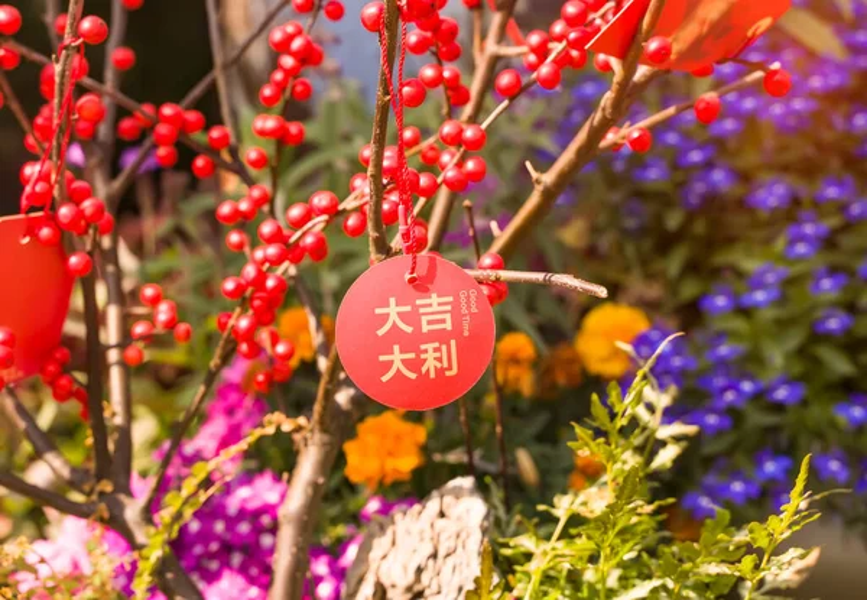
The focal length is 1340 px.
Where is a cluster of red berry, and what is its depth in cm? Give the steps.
Pixel: (155, 324)
Edge pixels: (132, 366), (168, 300)
Size in the image = √((168 - 132)² + (366 - 300)²) = 75 px
True size ≈ 3.2 cm
Depth = focal length × true size / size in the image = 1340 × 3.2 / 75 = 57.2 cm
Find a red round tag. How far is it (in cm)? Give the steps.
Pixel: (415, 333)
Edge pixels: (335, 340), (494, 327)
Size in the image = √((494 - 335)² + (340 - 327)²) = 160 px
True size ≈ 5.5 cm
Depth = focal length × true size / size in the image = 1340 × 5.5 / 160 = 46.1 cm
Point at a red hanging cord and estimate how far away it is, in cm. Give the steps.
Pixel: (400, 149)
Edge pixels: (383, 13), (412, 282)
Size in the image = √((412 - 383)² + (282 - 13)²) = 271 px
True size ≈ 9.3 cm
Depth = focal length × true size / size in the image = 1340 × 9.3 / 271 = 46.0 cm
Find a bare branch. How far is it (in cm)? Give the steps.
Pixel: (539, 281)
Edge pixels: (467, 271), (607, 291)
Size in the image = √((607 - 467)² + (291 - 271)²) = 141 px
True size ≈ 4.6 cm
Depth = focal length × true size / size in the image = 1340 × 4.6 / 141 = 43.7 cm
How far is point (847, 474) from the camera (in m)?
0.81
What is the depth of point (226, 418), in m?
0.74
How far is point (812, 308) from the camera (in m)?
0.88
